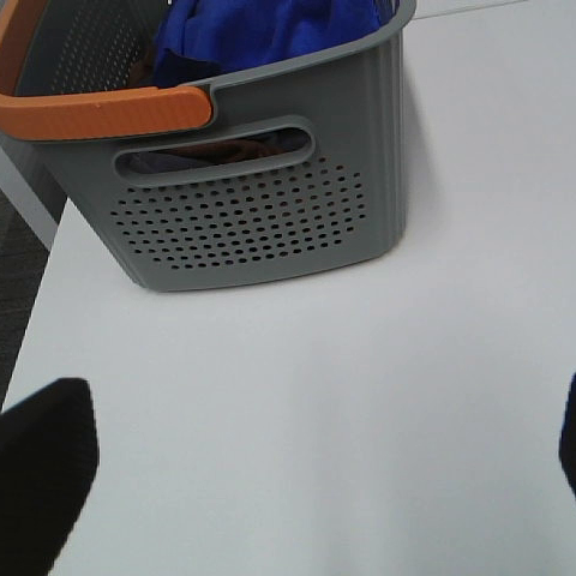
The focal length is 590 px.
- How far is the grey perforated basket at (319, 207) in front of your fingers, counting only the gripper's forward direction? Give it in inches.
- 11.4 inches
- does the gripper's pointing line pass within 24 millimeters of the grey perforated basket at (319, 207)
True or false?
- false
